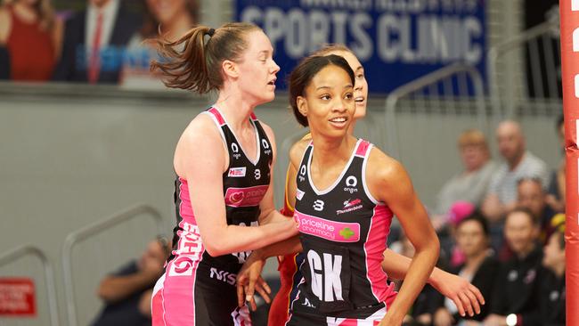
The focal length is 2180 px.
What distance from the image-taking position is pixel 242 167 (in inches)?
364

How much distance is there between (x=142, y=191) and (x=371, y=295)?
1321 centimetres

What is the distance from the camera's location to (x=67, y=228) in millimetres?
21562

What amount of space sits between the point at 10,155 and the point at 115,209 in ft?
3.92

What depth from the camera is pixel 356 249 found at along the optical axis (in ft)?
28.6

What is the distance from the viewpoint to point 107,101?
22.0m

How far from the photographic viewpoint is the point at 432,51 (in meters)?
23.5

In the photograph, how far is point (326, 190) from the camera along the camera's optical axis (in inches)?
345

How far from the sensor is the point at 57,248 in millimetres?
21516

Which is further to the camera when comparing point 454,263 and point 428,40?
point 428,40

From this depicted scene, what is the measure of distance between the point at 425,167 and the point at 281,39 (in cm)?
207

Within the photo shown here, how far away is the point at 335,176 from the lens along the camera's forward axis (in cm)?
879

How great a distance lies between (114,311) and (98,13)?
143 inches

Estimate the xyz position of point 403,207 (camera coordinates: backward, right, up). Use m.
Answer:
(-8.54, 0.45, -0.17)

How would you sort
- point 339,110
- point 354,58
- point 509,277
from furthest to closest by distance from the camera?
point 509,277 > point 354,58 > point 339,110

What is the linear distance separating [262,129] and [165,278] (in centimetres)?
85

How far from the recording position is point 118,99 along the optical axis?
22031 millimetres

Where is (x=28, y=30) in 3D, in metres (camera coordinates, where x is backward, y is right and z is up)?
(-21.55, -2.58, 1.31)

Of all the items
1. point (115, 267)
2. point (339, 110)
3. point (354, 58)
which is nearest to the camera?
point (339, 110)

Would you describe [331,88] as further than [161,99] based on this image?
No

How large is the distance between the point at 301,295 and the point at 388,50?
47.3 ft

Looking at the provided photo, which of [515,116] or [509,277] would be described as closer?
[509,277]

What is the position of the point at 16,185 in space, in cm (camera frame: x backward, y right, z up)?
(-2137, -268, -22)
